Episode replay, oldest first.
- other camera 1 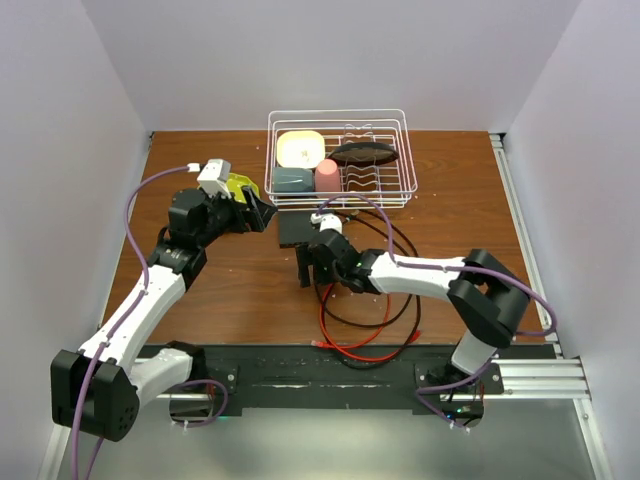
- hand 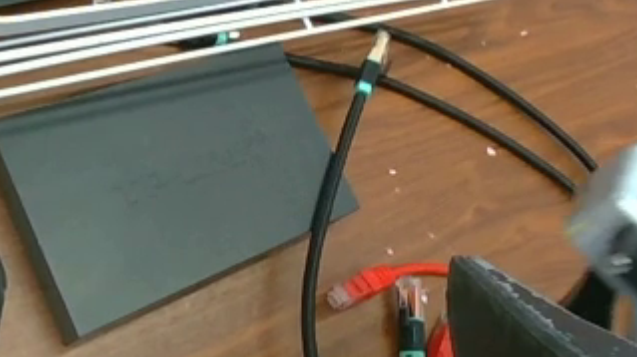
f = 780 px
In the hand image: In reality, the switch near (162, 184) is 9.8 centimeters wide.
